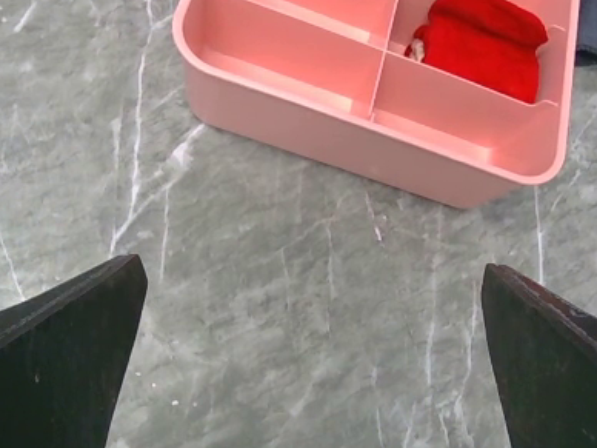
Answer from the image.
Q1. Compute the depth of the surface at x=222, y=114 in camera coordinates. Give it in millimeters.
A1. approximately 364mm

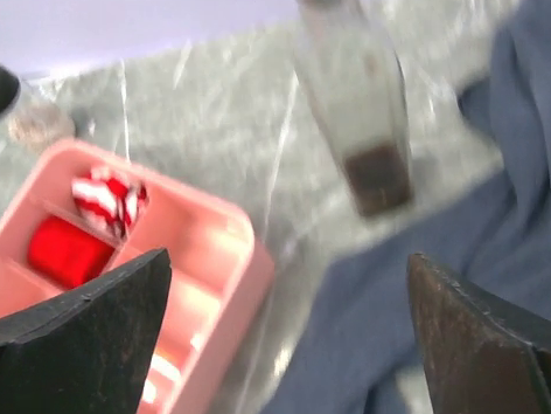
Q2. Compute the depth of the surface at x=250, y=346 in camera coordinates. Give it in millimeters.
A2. approximately 396mm

